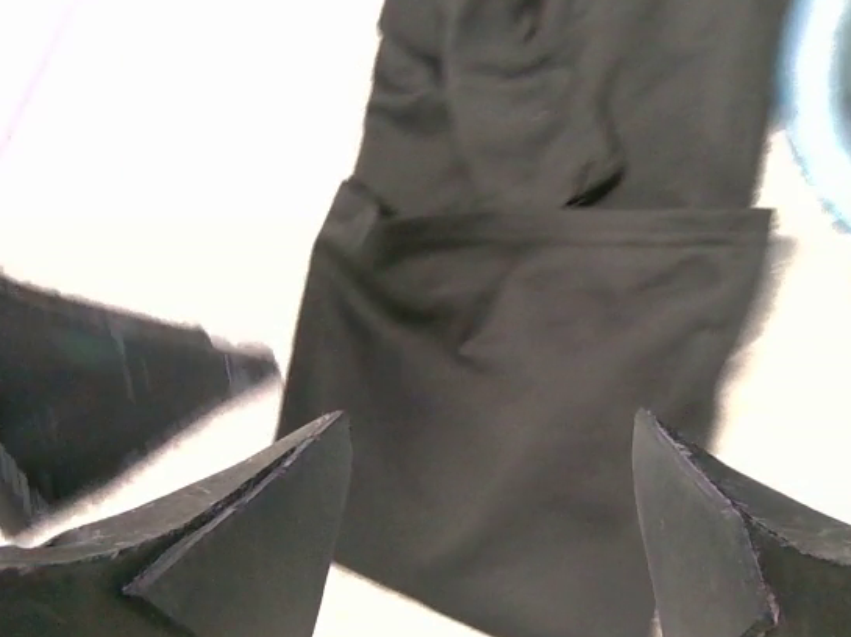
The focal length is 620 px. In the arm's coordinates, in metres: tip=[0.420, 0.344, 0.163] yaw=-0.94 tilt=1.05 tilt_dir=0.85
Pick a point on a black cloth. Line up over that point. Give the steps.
Black cloth: pixel (537, 259)
Where the gripper would land: (613, 431)
Error right in the picture: about -0.034 m
Error up in the picture: about 0.083 m
Picture right, in the arm's axes = (cos(yaw), sin(yaw)) = (cos(-0.94), sin(-0.94)) = (0.590, -0.808)
Picture up, in the arm's axes = (-sin(yaw), cos(yaw)) = (0.808, 0.590)
Move = error right * picture right + error up * picture up = -0.034 * (0.590, -0.808) + 0.083 * (0.808, 0.590) = (0.047, 0.076) m
New position = tip + move = (0.420, 0.344) + (0.047, 0.076) = (0.467, 0.420) m
Length of the move = sqrt(0.047^2 + 0.076^2) = 0.089 m
Lined up before the move (within 0.02 m)? 0.089 >= 0.02, so no
